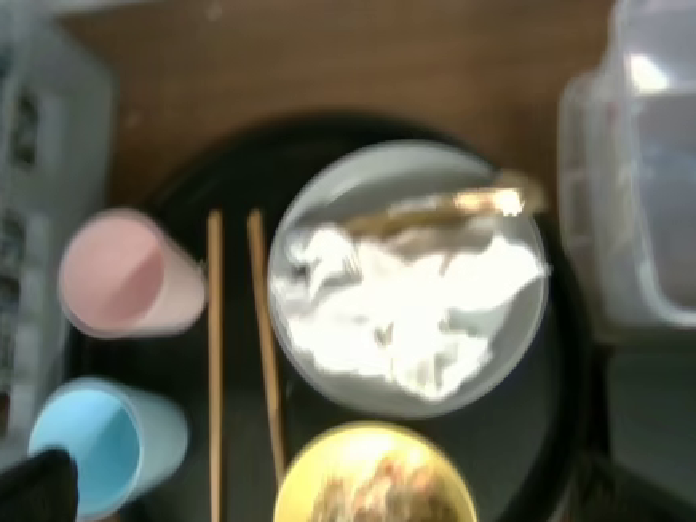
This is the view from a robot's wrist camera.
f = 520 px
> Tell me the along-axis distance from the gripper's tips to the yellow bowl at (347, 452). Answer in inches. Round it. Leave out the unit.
7
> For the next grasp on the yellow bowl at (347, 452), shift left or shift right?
right
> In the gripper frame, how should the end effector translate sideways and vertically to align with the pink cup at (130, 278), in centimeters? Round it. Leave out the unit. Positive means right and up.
-13, -7
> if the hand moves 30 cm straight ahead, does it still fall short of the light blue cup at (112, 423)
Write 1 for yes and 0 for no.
0
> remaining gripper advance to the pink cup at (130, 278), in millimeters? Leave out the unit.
252
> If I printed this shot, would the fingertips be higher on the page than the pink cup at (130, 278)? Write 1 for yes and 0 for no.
0
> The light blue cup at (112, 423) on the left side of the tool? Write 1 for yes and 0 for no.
1
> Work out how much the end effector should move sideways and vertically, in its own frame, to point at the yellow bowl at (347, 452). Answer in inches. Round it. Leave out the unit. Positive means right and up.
1, -6
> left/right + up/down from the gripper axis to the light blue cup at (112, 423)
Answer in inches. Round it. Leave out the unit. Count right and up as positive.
-6, -6
